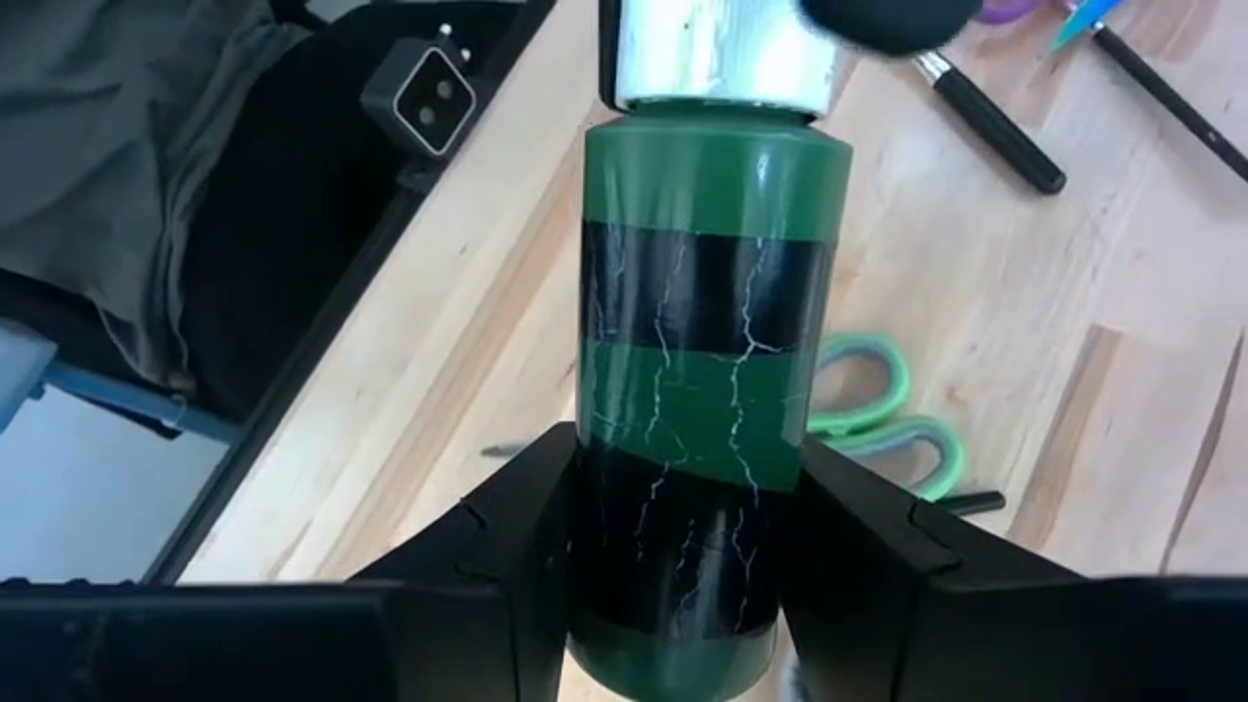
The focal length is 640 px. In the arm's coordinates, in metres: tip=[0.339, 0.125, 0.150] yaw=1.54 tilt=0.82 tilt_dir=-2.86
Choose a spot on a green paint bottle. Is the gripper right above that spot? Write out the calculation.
Green paint bottle: pixel (716, 178)
Where the gripper would land: (683, 454)
Offset right in the image ~ 0.015 m
Offset up in the image ~ 0.019 m
Image right, in the arm's axes = (cos(yaw), sin(yaw)) = (cos(1.54), sin(1.54)) = (0.031, 1.000)
Image up, in the arm's axes = (-sin(yaw), cos(yaw)) = (-1.000, 0.031)
Move = offset right * image right + offset up * image up = 0.015 * (0.031, 1.000) + 0.019 * (-1.000, 0.031) = (-0.019, 0.016) m
Goal = tip + move = (0.339, 0.125) + (-0.019, 0.016) = (0.320, 0.141) m
Length of the move = sqrt((-0.019)**2 + 0.016**2) = 0.025 m
Lined up (within 0.02 m)? 0.025 >= 0.02, so no
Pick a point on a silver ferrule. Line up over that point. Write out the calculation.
Silver ferrule: pixel (738, 51)
Where the gripper would land: (683, 454)
Offset right in the image ~ 0.020 m
Offset up in the image ~ 0.033 m
Image right, in the arm's axes = (cos(yaw), sin(yaw)) = (cos(1.54), sin(1.54)) = (0.031, 1.000)
Image up, in the arm's axes = (-sin(yaw), cos(yaw)) = (-1.000, 0.031)
Move = offset right * image right + offset up * image up = 0.020 * (0.031, 1.000) + 0.033 * (-1.000, 0.031) = (-0.032, 0.021) m
Goal = tip + move = (0.339, 0.125) + (-0.032, 0.021) = (0.307, 0.146) m
Length of the move = sqrt((-0.032)**2 + 0.021**2) = 0.038 m
Already lined up (within 0.02 m)? 0.038 >= 0.02, so no
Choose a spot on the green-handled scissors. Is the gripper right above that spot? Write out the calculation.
Green-handled scissors: pixel (864, 429)
Where the gripper would land: (683, 454)
Offset right in the image ~ 0.038 m
Offset up in the image ~ 0.042 m
Image right, in the arm's axes = (cos(yaw), sin(yaw)) = (cos(1.54), sin(1.54)) = (0.031, 1.000)
Image up, in the arm's axes = (-sin(yaw), cos(yaw)) = (-1.000, 0.031)
Move = offset right * image right + offset up * image up = 0.038 * (0.031, 1.000) + 0.042 * (-1.000, 0.031) = (-0.041, 0.039) m
Goal = tip + move = (0.339, 0.125) + (-0.041, 0.039) = (0.298, 0.164) m
Length of the move = sqrt((-0.041)**2 + 0.039**2) = 0.057 m
Lined up (within 0.02 m)? 0.057 >= 0.02, so no
